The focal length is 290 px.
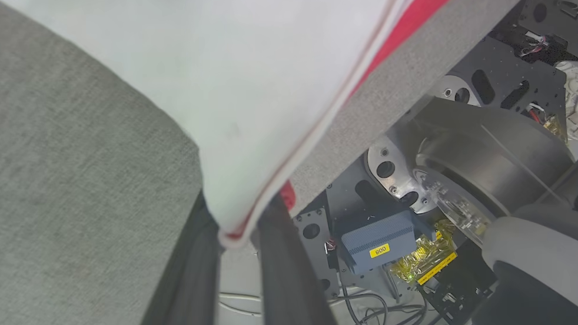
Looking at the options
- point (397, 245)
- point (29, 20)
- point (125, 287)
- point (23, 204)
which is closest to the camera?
point (29, 20)

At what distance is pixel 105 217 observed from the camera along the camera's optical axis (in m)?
0.122

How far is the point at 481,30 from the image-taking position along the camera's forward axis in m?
0.150

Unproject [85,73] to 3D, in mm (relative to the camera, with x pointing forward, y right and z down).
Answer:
(95, -74, -32)

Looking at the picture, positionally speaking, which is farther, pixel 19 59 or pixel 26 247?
pixel 26 247

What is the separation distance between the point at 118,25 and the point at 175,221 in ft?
0.290

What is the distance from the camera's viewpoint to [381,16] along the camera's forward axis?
117mm

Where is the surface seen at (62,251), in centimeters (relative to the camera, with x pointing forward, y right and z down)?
(12.2, -10.3, 4.1)

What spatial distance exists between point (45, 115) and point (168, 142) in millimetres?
47

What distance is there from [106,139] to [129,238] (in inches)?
2.00

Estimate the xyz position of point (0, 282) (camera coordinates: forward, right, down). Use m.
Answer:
(0.119, -0.134, 0.057)

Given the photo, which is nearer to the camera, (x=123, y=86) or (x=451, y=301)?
(x=123, y=86)

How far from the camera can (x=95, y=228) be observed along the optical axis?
0.402 feet

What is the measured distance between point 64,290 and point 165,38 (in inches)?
5.16

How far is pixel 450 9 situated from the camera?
0.136m

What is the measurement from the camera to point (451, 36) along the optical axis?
0.143 metres

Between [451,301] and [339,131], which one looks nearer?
[339,131]

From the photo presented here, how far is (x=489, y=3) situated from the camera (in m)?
0.143

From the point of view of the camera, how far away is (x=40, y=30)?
0.084 meters

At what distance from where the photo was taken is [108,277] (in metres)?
0.136

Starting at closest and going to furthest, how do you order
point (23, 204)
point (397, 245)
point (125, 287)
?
point (23, 204), point (125, 287), point (397, 245)

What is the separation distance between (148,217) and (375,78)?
125 millimetres

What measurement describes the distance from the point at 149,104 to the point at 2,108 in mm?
53
